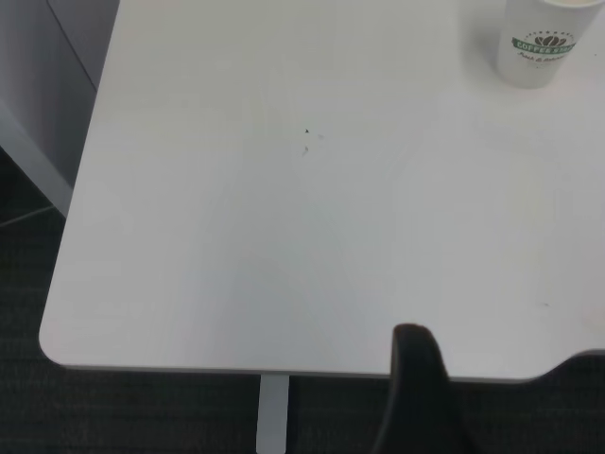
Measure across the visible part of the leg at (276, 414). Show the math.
Real size ~ 6.4 cm
Edges: (258, 414), (287, 415)
Size in pixels = sqrt((287 - 258)**2 + (415 - 414)**2) = 29 px
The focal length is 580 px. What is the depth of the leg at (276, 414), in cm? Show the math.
Distance = focal length * real size / size in pixels = 580 * 6.4 / 29 = 128.0 cm
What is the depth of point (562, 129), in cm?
56.0
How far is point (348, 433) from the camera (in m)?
1.303
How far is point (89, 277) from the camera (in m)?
0.521
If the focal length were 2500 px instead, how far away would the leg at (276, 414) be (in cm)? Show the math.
Distance = focal length * real size / size in pixels = 2500 * 6.4 / 29 = 551.7 cm
